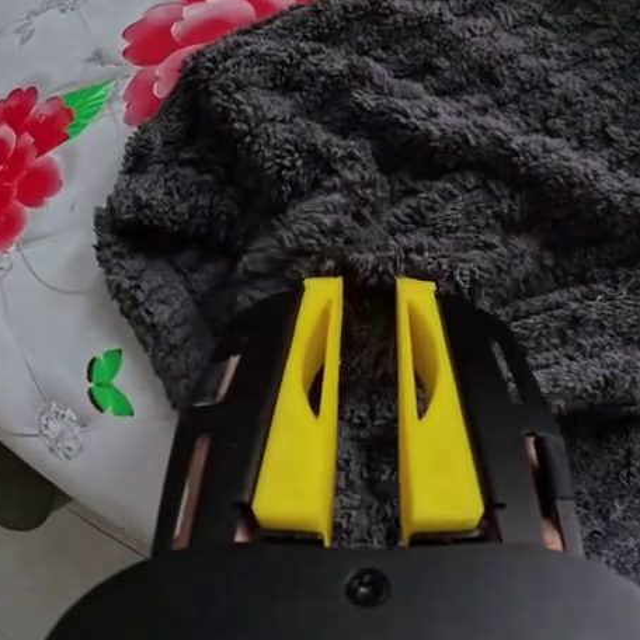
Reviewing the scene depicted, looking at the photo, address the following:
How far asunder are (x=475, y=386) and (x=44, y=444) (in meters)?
0.204

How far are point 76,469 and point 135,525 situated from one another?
4.0cm

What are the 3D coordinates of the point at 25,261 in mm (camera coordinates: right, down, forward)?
(-159, -27, 180)

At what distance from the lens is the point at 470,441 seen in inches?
2.86

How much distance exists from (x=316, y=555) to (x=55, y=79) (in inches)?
11.29

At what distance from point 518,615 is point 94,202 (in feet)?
0.746

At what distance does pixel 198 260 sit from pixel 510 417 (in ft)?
0.483

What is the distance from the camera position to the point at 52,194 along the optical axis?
0.607 feet

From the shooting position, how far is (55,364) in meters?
0.175

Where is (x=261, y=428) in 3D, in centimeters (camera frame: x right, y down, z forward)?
(-1.2, 2.2, 7.9)

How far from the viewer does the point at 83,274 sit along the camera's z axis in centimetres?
18.0

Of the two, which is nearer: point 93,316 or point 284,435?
point 284,435

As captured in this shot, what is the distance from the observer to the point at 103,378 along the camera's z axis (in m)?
0.174

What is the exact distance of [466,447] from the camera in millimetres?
72

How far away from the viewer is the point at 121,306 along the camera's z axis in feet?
0.568

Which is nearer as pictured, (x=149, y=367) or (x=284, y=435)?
(x=284, y=435)

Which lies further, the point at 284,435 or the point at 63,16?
the point at 63,16

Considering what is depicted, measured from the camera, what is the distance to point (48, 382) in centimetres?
17.4

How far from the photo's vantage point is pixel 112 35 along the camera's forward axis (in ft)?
0.639

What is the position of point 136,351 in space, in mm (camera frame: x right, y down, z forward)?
(-86, 16, 176)

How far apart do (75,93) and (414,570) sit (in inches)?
10.85
